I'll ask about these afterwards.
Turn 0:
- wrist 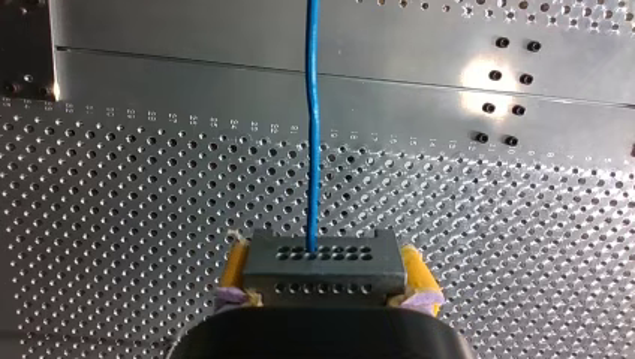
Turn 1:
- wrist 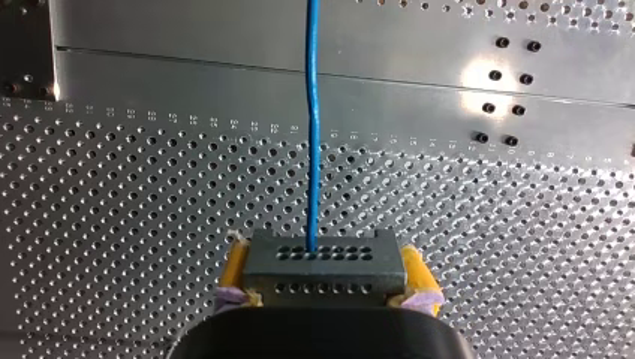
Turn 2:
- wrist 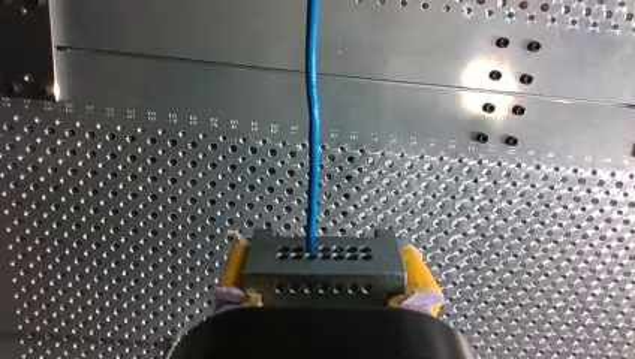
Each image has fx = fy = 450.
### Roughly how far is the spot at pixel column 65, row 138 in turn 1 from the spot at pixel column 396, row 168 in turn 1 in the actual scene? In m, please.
The distance is about 0.331 m.

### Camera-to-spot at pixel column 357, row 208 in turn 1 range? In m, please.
Around 0.473 m.

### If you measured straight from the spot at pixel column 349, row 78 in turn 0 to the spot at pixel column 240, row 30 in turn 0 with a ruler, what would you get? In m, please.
I'd say 0.111 m.

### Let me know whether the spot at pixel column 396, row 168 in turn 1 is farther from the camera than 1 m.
No.

